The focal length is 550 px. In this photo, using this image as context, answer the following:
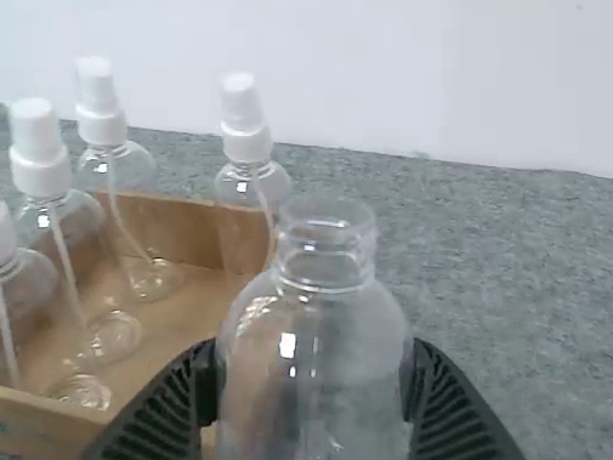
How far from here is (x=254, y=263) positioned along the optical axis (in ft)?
1.086

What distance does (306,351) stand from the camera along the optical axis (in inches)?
4.44

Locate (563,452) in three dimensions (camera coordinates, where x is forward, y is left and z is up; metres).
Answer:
(0.250, -0.121, -0.104)

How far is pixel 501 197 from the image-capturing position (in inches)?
16.32

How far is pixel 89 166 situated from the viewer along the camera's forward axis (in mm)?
291

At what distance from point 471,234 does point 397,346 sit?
0.279m

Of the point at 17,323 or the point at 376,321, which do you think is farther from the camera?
the point at 17,323

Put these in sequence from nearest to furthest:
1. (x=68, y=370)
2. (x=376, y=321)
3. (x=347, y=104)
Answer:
(x=376, y=321) → (x=68, y=370) → (x=347, y=104)

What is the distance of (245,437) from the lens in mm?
118

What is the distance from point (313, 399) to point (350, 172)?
0.351 metres

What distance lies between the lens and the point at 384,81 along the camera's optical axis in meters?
0.447

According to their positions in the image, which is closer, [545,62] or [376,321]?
[376,321]

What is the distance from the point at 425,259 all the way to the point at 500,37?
0.180 metres

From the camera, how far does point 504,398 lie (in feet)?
0.898

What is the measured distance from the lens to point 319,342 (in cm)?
11.3

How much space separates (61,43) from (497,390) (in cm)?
46.4

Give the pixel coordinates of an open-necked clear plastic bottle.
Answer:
[314, 317]

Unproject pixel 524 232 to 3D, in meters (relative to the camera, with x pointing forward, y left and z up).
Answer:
(0.379, -0.154, -0.002)
